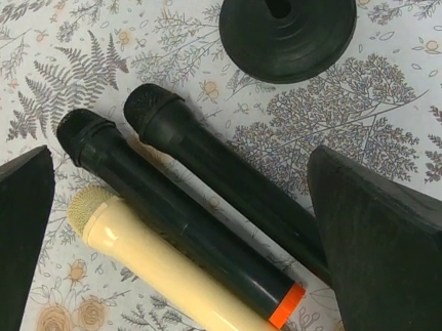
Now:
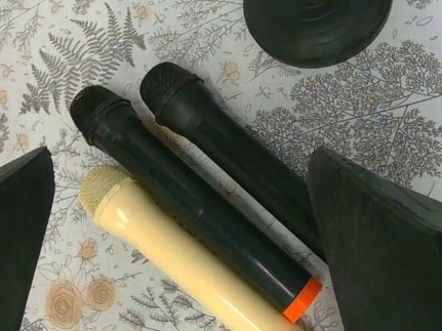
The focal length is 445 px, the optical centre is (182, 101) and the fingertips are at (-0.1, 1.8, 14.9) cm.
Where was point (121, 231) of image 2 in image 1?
[109, 248]
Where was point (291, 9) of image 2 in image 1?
[264, 29]
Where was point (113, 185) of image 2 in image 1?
[100, 204]
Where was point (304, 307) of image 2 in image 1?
[288, 313]
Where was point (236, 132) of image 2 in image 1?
[217, 147]
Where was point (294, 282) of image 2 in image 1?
[279, 289]
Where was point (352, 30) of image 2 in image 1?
[320, 46]
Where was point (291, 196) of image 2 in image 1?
[274, 207]
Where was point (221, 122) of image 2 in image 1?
[202, 138]
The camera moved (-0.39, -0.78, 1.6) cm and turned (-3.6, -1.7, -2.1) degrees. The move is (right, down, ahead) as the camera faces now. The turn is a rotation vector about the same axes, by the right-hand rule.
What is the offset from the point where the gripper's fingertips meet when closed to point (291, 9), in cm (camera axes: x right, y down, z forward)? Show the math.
Same point in image 1: (264, 29)
Lens distortion: small
With the camera's turn undone = (264, 29) rotated by (3.6, 1.7, 2.1) degrees = (282, 3)
Disparity in x = 282 - 291 = -9 px, too small to triangulate
Depth ≈ 33.9 cm
Right of the camera = (x - centre x) × depth / focal length = (291 - 182) × 33.9 / 445 = 8.3 cm
Down from the camera = (y - centre y) × depth / focal length = (9 - 101) × 33.9 / 445 = -7.0 cm
Offset = (right, down, depth) - fingertips = (8.3, -7.0, 33.9) - (-0.1, 1.8, 14.9) = (8.4, -8.8, 19.0) cm
Is that point where the fingertips would close? no
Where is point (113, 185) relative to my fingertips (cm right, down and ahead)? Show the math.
Same point in image 1: (100, 204)
Lens distortion: small
With the camera's turn undone = (100, 204) rotated by (3.6, 1.7, 2.1) degrees = (111, 172)
Disparity in y = 172 - 185 = -13 px
Pixels from centre = 172 - 101 = 71 px
Depth = (focal length × move down - pixels from centre × move ahead) / disparity = (445 × (-0.78) - 71 × 1.6) / (-13) = (-347.1 - 113.6) / (-13) = -460.7 / (-13) = 35.4 cm
Right of the camera = (x - centre x) × depth / focal length = (113 - 182) × 35.4 / 445 = -5.5 cm
Down from the camera = (y - centre y) × depth / focal length = (185 - 101) × 35.4 / 445 = 6.7 cm
Offset = (right, down, depth) - fingertips = (-5.5, 6.7, 35.4) - (-0.1, 1.8, 14.9) = (-5.4, 4.9, 20.5) cm
Is that point where the fingertips would close? no
